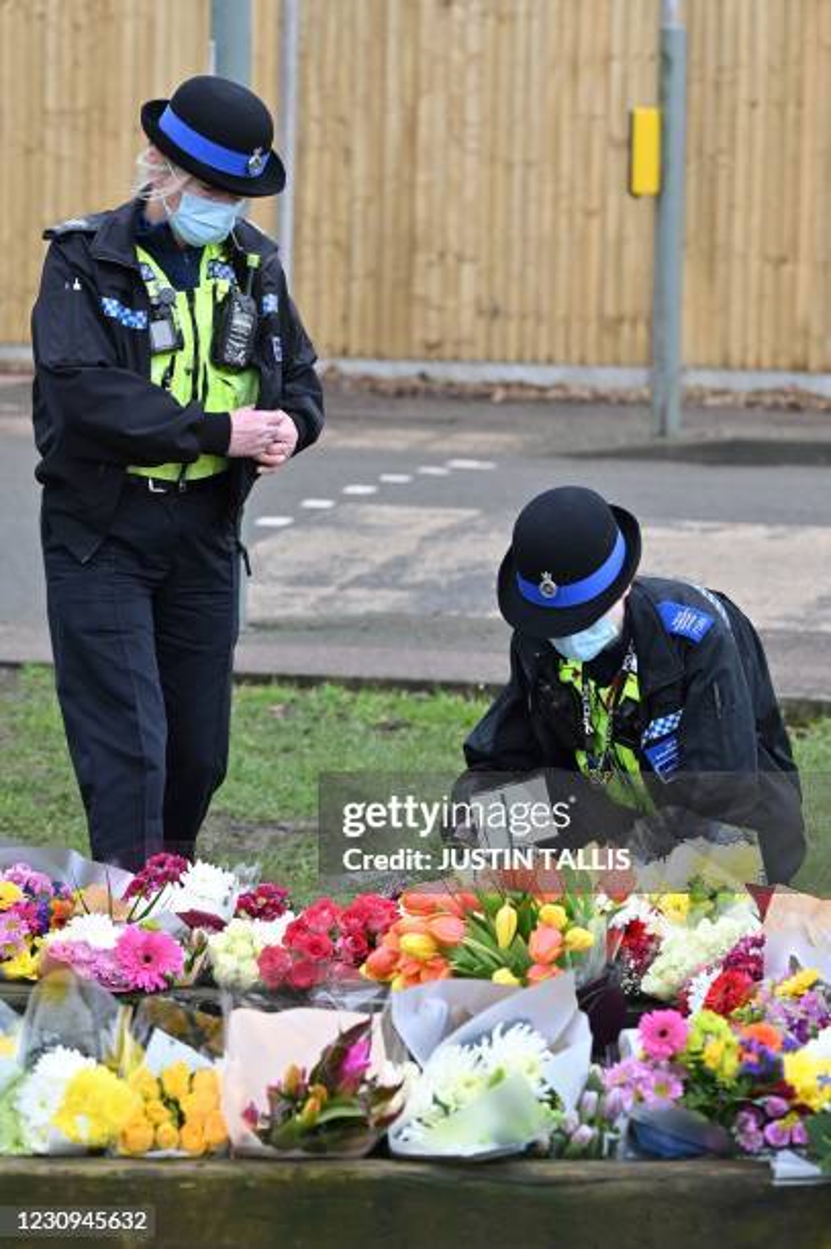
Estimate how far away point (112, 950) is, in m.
9.070
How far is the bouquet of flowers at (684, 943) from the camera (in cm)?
910.9
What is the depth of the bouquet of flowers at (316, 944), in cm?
901.6
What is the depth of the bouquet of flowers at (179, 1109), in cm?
773.4
